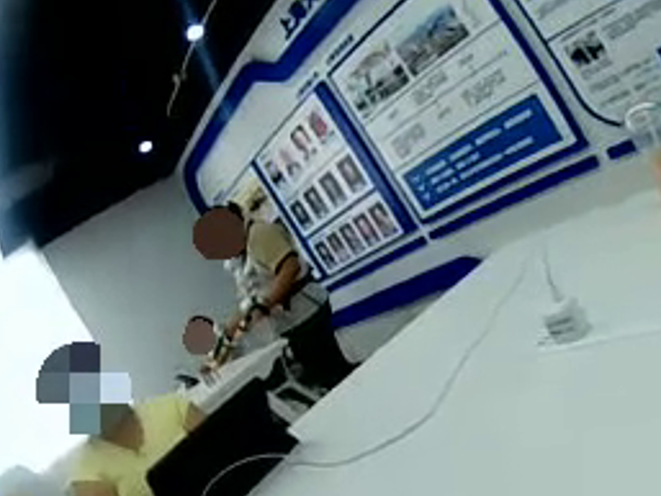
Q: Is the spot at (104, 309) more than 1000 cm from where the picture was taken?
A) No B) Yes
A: A
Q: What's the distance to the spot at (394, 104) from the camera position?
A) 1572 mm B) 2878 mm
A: B
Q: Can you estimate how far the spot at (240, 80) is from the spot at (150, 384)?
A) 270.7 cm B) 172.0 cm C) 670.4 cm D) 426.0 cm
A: A
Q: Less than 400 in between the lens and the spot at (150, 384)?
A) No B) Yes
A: B
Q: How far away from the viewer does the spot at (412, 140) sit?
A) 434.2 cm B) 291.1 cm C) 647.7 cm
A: B
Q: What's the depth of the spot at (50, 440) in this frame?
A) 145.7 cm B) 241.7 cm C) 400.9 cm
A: C
